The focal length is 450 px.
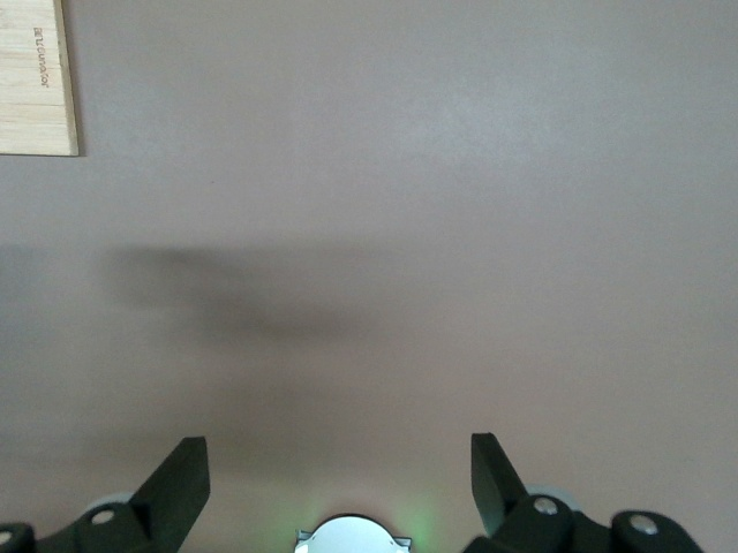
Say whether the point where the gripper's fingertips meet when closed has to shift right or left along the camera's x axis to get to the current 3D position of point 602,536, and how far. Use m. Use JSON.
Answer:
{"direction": "right", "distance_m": 0.063}

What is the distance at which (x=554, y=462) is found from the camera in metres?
0.663

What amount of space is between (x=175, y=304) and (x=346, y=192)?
11.69 inches

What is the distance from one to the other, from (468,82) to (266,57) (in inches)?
10.14

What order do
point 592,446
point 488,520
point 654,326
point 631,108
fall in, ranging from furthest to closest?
point 592,446
point 654,326
point 631,108
point 488,520

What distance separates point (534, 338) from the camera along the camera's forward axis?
62.3cm

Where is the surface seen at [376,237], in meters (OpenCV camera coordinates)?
(0.006, -0.055, 0.606)

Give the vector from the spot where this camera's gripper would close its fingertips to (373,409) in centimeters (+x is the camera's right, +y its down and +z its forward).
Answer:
(1.3, 13.5, 49.8)

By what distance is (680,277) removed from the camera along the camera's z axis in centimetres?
59.3

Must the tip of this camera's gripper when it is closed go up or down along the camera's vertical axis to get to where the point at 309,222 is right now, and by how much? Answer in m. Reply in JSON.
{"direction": "up", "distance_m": 0.135}

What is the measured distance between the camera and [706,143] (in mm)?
555

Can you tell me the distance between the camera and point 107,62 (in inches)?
22.73

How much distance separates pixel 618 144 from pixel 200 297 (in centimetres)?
59.9

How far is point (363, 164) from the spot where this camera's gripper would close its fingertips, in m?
0.472

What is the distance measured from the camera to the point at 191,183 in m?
0.606

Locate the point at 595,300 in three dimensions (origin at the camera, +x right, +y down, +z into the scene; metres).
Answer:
(0.306, 0.030, 0.607)

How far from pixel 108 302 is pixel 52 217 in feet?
0.464

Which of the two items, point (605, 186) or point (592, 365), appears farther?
point (592, 365)

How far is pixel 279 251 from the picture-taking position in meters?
0.619

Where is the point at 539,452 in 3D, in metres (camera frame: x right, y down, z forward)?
(0.249, 0.259, 0.660)

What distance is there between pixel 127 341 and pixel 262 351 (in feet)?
0.673

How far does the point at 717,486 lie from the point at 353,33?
2.692 feet

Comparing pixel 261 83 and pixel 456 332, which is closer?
pixel 261 83

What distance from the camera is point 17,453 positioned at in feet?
2.340

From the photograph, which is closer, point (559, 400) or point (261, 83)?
point (261, 83)

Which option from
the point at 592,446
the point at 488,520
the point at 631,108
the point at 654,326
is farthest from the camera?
the point at 592,446

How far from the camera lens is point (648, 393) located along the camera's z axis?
630 millimetres
